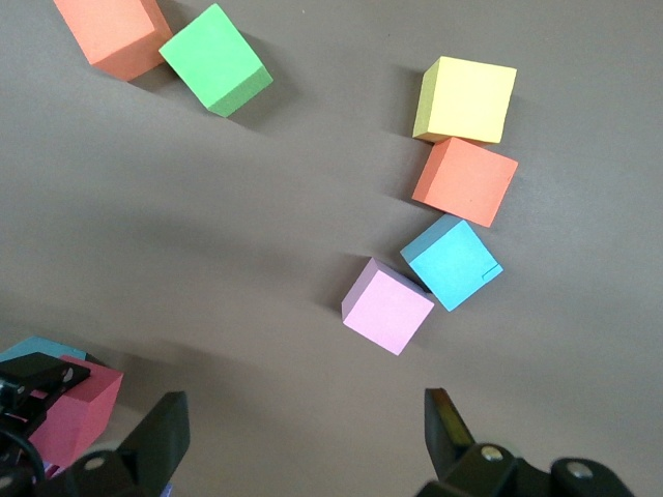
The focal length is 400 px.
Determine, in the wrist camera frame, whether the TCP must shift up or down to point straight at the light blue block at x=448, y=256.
up
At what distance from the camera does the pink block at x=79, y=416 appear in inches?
~13.7 inches
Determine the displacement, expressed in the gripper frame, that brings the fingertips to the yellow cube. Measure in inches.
4.8 inches right, 6.6 inches up, 7.1 inches forward
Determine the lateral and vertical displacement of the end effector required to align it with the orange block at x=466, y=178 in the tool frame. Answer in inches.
4.9 inches right, 3.9 inches up
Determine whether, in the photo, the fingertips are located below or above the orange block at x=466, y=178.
below
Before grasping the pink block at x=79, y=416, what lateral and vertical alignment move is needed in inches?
8.3 inches left, 4.2 inches down
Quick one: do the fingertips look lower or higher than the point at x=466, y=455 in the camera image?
higher
